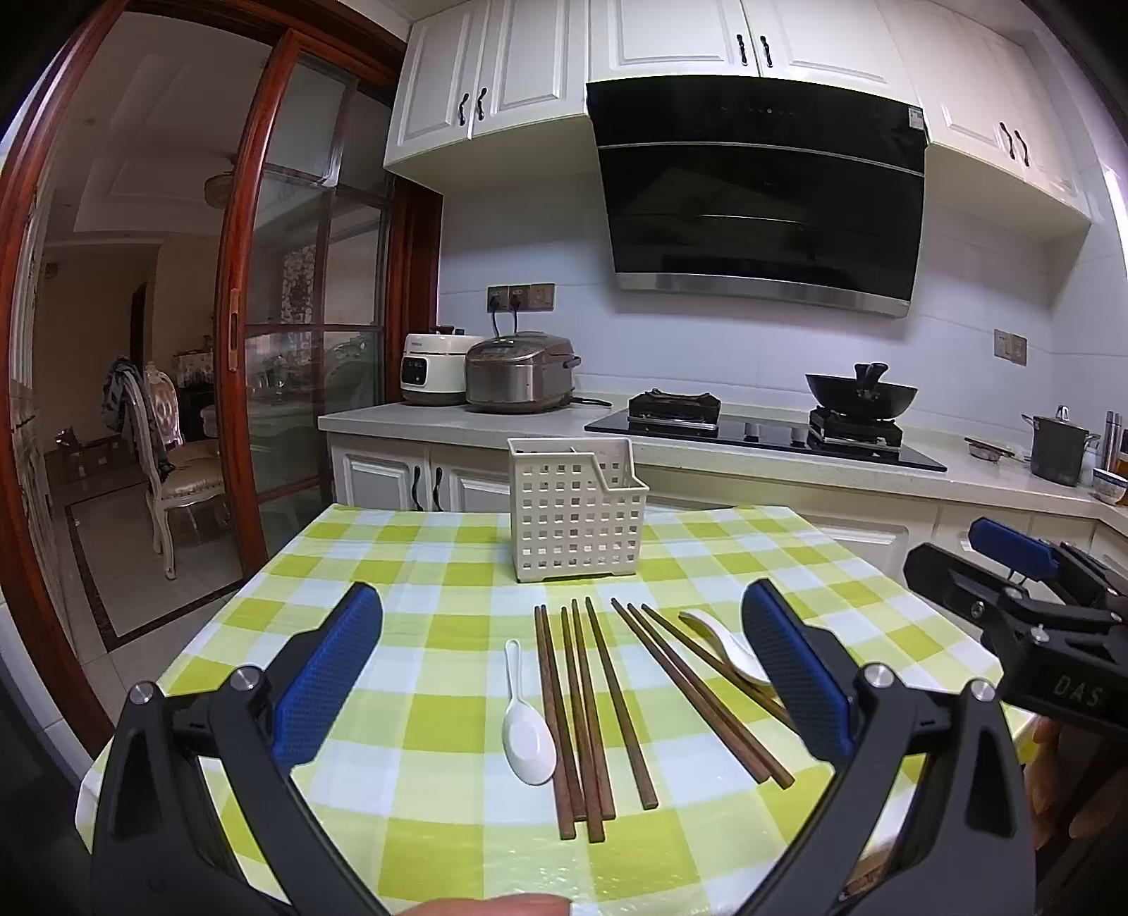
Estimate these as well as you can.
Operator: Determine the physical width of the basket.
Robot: 14.6 cm
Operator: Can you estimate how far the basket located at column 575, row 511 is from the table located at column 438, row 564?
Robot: 18.5 cm
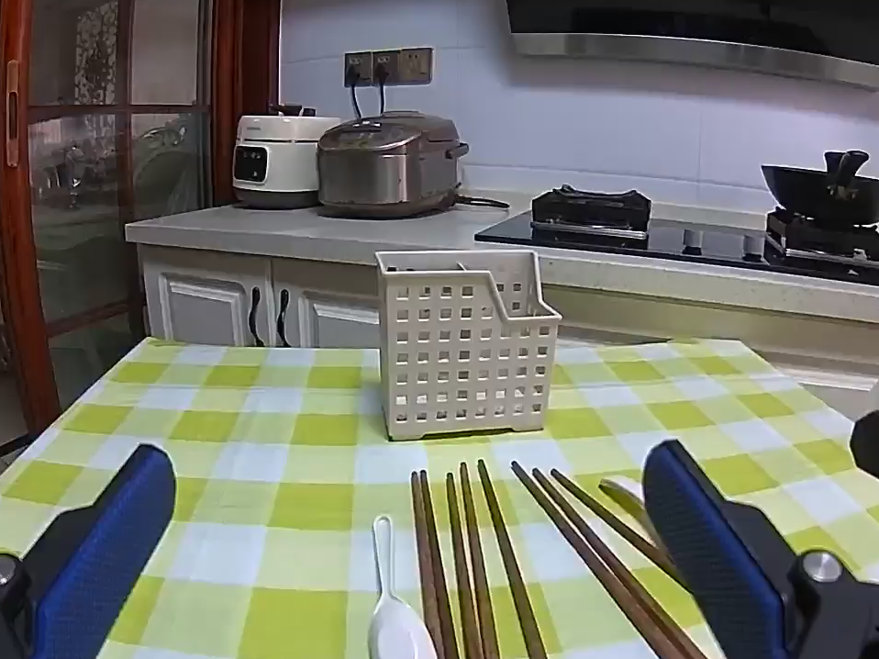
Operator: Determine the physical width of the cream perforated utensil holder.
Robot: 14.6 cm
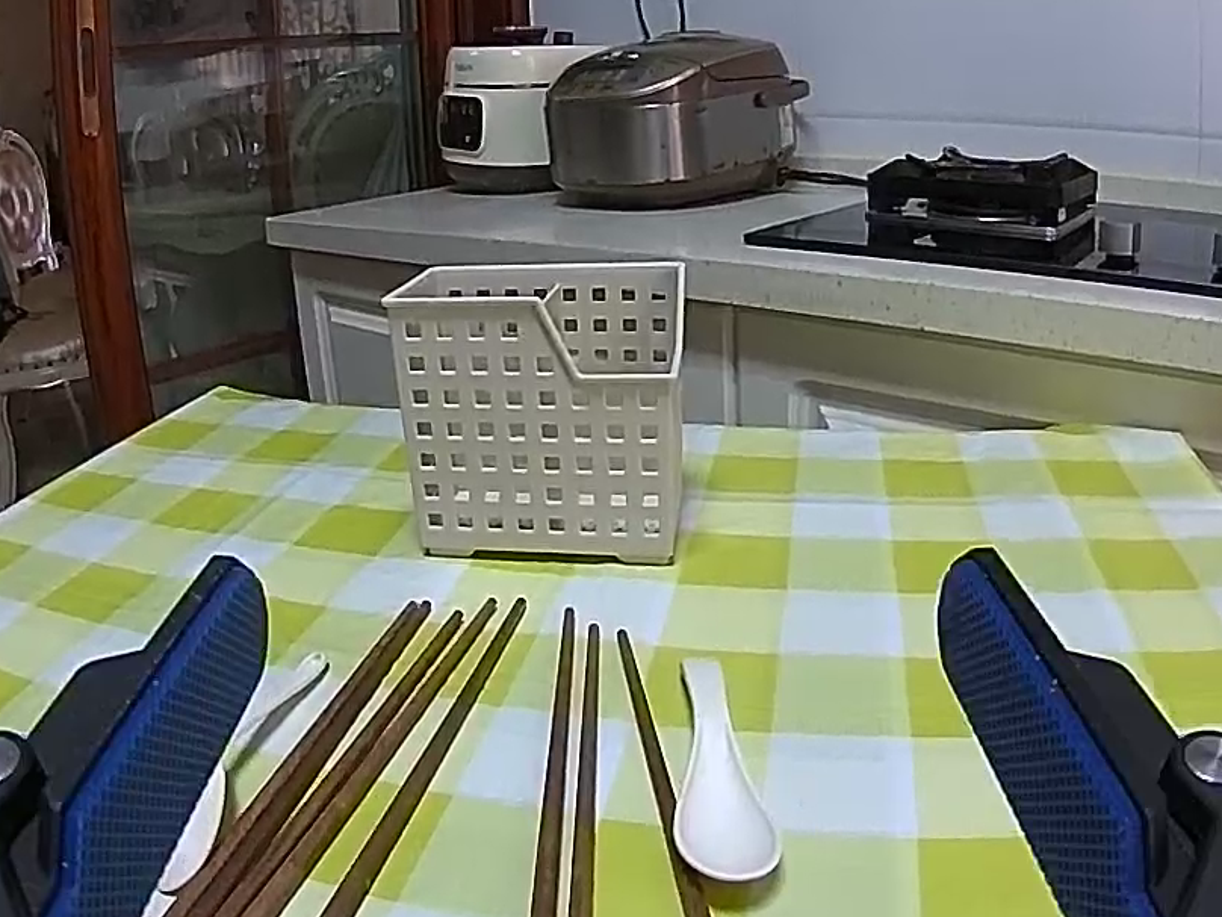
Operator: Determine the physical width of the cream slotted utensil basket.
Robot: 14.7 cm
